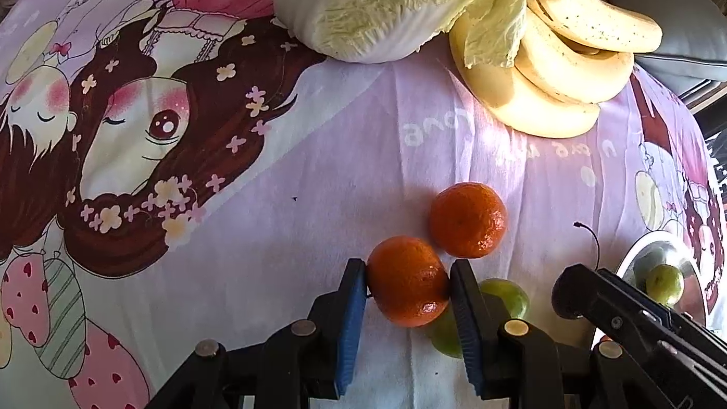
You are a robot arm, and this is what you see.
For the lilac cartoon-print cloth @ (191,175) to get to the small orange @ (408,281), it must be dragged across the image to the right.
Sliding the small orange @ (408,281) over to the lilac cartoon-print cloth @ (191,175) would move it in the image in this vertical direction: up.
